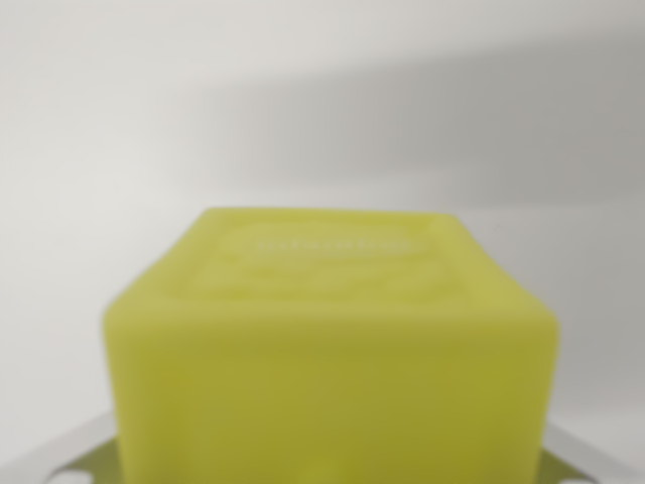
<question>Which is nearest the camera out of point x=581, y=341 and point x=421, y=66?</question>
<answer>point x=421, y=66</answer>
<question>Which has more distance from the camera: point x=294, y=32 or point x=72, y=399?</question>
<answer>point x=72, y=399</answer>
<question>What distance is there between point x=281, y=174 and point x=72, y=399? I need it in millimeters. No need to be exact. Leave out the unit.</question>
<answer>163</answer>
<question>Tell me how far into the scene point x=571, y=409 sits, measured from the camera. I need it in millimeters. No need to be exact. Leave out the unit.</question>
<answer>269</answer>
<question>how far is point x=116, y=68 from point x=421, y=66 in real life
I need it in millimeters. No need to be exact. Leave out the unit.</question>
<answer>130</answer>
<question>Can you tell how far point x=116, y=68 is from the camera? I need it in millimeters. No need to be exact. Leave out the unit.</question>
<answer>219</answer>
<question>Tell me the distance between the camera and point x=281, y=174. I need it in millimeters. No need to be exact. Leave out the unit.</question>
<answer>232</answer>
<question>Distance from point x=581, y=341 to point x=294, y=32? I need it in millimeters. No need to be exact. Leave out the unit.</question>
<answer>201</answer>
